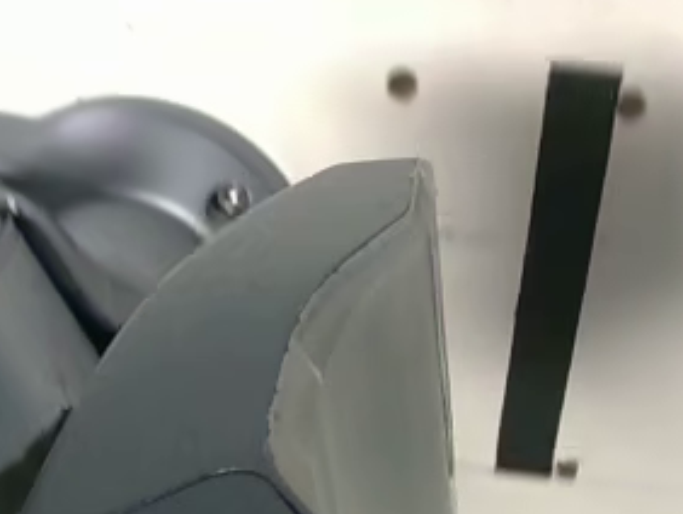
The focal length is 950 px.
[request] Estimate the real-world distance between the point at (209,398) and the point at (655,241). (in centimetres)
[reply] approximately 22.2 centimetres
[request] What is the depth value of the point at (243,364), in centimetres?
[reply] approximately 8.6 centimetres
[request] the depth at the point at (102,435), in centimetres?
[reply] approximately 8.3 centimetres
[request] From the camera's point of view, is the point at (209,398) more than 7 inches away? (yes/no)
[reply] no
